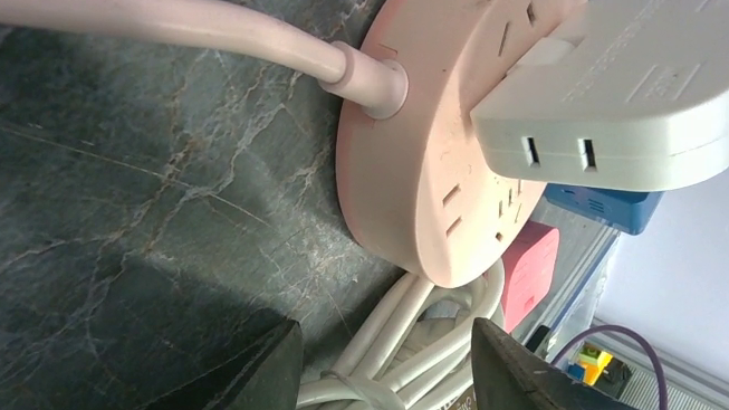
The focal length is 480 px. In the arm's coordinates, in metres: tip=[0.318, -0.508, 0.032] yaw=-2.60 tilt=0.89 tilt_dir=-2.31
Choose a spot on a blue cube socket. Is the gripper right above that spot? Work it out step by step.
Blue cube socket: at (622, 209)
Where the gripper would land: (331, 294)
Offset right in the image: about 0.145 m
Offset up in the image: about -0.016 m, ignoring height (the point only appears above the landing spot because of the viewpoint)
Image right, in the arm's axes = (cos(yaw), sin(yaw)) = (cos(-2.60), sin(-2.60)) = (-0.857, -0.516)
Image up, in the arm's axes = (-sin(yaw), cos(yaw)) = (0.516, -0.857)
Move = offset right * image right + offset up * image up = 0.145 * (-0.857, -0.516) + (-0.016) * (0.516, -0.857) = (-0.133, -0.061) m
Target = tip + move = (0.318, -0.508) + (-0.133, -0.061) = (0.185, -0.569) m
Distance to move = sqrt((-0.133)^2 + (-0.061)^2) = 0.146 m
Lined up (within 0.02 m)? 0.146 >= 0.02, so no
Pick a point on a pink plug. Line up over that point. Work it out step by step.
Pink plug: at (529, 254)
Where the gripper would land: (331, 294)
Offset right in the image: about 0.131 m
Offset up in the image: about -0.052 m, ignoring height (the point only appears above the landing spot because of the viewpoint)
Image right, in the arm's axes = (cos(yaw), sin(yaw)) = (cos(-2.60), sin(-2.60)) = (-0.857, -0.516)
Image up, in the arm's axes = (-sin(yaw), cos(yaw)) = (0.516, -0.857)
Move = offset right * image right + offset up * image up = 0.131 * (-0.857, -0.516) + (-0.052) * (0.516, -0.857) = (-0.139, -0.023) m
Target = tip + move = (0.318, -0.508) + (-0.139, -0.023) = (0.179, -0.531) m
Distance to move = sqrt((-0.139)^2 + (-0.023)^2) = 0.141 m
Lined up already (within 0.02 m)? 0.141 >= 0.02, so no
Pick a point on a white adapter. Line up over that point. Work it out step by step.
White adapter: at (622, 108)
Where the gripper would land: (331, 294)
Offset right in the image: about 0.016 m
Offset up in the image: about 0.073 m
Image right, in the arm's axes = (cos(yaw), sin(yaw)) = (cos(-2.60), sin(-2.60)) = (-0.857, -0.516)
Image up, in the arm's axes = (-sin(yaw), cos(yaw)) = (0.516, -0.857)
Move = offset right * image right + offset up * image up = 0.016 * (-0.857, -0.516) + 0.073 * (0.516, -0.857) = (0.024, -0.071) m
Target = tip + move = (0.318, -0.508) + (0.024, -0.071) = (0.342, -0.579) m
Distance to move = sqrt(0.024^2 + (-0.071)^2) = 0.075 m
Lined up already (within 0.02 m)? 0.075 >= 0.02, so no
